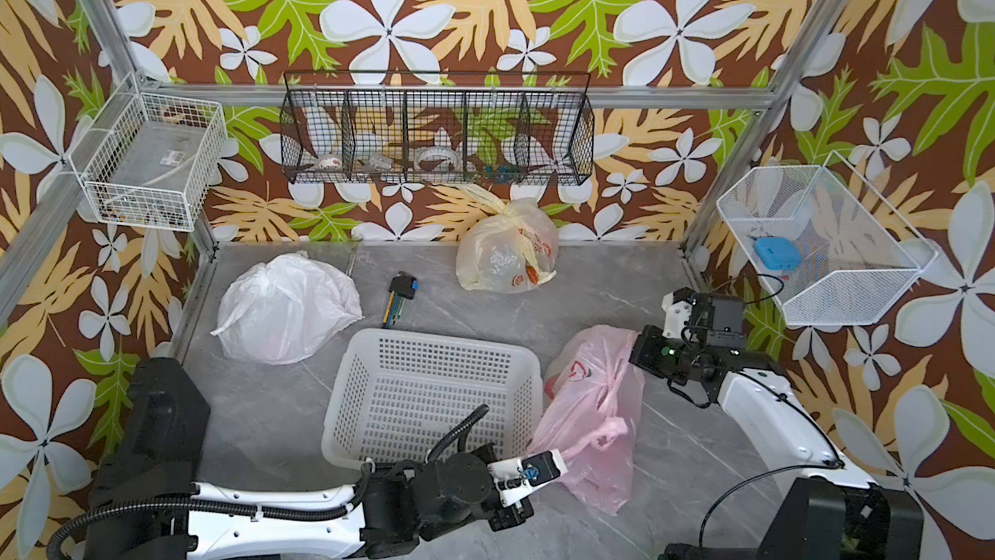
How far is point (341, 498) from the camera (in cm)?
53.3
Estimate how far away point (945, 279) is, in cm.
63.7
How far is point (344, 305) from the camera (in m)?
1.02
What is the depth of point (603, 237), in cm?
126.5
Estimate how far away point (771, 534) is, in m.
0.47
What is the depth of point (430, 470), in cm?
53.0
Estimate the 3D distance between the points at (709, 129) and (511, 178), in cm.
43.6
